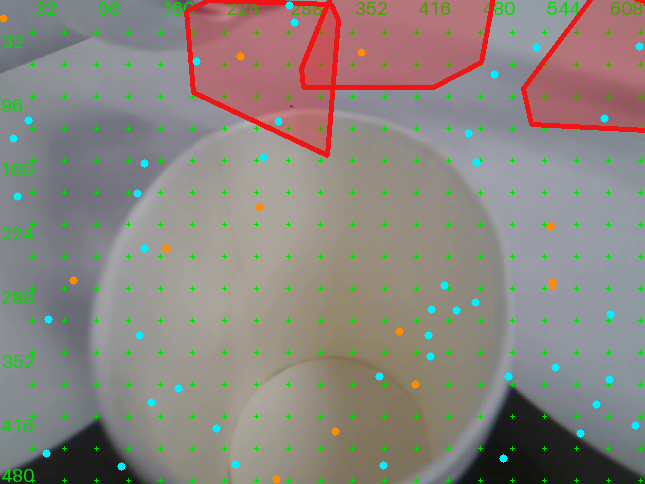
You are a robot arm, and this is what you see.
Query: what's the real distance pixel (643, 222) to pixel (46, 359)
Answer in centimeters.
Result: Roughly 32 centimeters in a straight line.
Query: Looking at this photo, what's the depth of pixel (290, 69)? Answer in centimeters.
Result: Approximately 40 centimeters.
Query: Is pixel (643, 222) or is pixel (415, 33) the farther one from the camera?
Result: I'd go with pixel (415, 33).
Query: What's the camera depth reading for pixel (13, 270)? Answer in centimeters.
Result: Close to 25 centimeters.
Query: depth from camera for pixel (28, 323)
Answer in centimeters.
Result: Approximately 23 centimeters.
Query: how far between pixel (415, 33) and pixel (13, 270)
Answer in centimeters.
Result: The distance is about 36 centimeters.
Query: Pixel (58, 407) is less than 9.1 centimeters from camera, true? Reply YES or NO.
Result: NO
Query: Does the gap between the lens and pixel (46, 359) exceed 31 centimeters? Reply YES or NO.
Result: NO
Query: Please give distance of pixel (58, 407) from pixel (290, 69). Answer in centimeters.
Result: That's roughly 29 centimeters.
